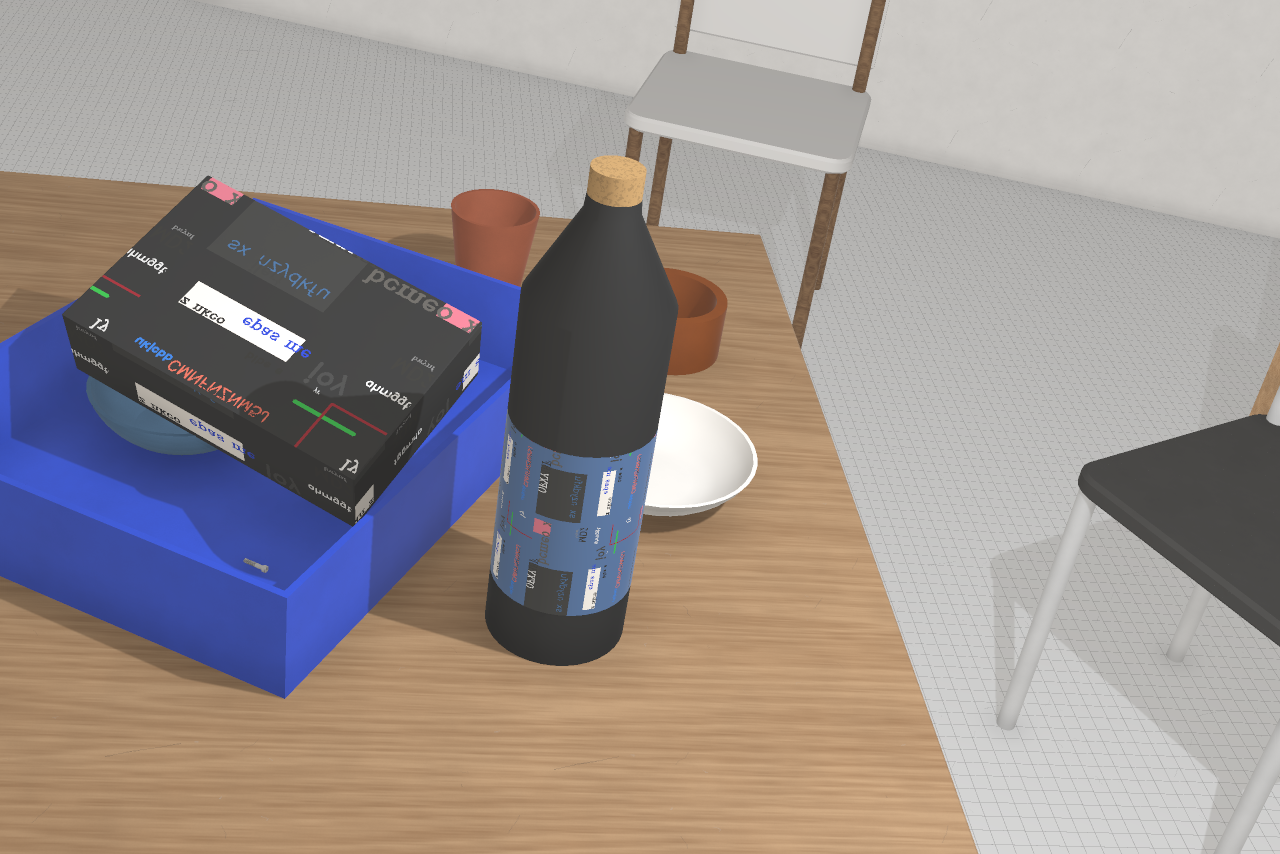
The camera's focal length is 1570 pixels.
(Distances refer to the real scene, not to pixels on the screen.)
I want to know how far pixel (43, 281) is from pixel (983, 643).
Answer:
66 inches
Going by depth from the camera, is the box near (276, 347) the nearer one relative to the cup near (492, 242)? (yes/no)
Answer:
Yes
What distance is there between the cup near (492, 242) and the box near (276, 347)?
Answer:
12 inches
